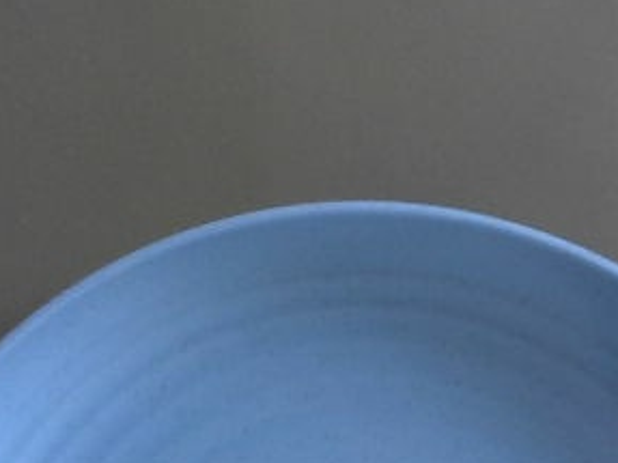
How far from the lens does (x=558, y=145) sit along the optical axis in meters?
0.24

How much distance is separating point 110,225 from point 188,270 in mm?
40

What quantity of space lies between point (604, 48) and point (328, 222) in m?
0.08

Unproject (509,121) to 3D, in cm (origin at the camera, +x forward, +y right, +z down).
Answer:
(24.3, 4.9, -2.7)

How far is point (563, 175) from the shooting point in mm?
240

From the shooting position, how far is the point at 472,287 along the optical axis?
226 mm

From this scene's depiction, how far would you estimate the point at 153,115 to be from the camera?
0.25 metres

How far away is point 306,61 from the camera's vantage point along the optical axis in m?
0.25

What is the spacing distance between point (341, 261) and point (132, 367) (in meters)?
0.05

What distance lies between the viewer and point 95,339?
0.22 metres

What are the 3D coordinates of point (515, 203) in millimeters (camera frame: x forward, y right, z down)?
(241, 50, -7)

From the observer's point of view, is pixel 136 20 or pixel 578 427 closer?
pixel 578 427

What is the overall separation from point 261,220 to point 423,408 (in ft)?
0.20

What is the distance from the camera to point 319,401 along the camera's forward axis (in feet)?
0.78

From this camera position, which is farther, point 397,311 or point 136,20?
point 136,20

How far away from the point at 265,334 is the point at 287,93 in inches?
2.41

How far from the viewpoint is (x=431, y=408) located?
0.23 m

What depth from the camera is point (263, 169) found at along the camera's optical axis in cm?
24.9

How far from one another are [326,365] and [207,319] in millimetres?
30

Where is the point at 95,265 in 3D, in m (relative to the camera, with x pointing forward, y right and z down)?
(0.253, -0.053, 0.008)
